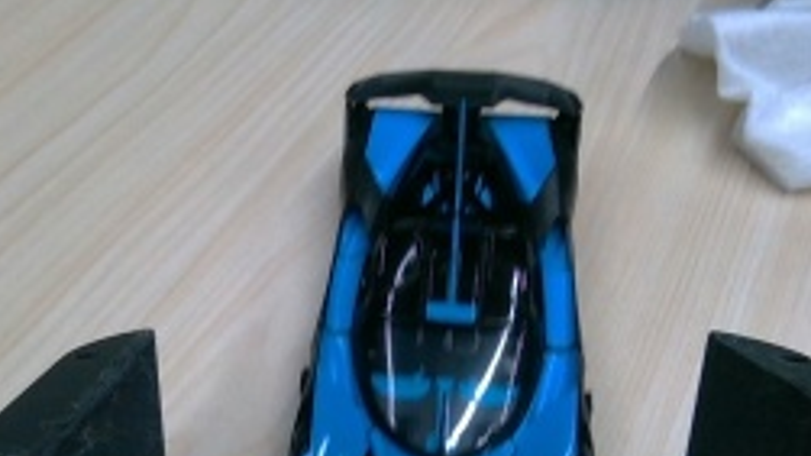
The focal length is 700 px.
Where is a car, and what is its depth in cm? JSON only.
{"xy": [437, 441], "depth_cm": 15.4}
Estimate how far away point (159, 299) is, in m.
0.206
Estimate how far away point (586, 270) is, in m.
0.206
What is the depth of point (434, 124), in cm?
19.8
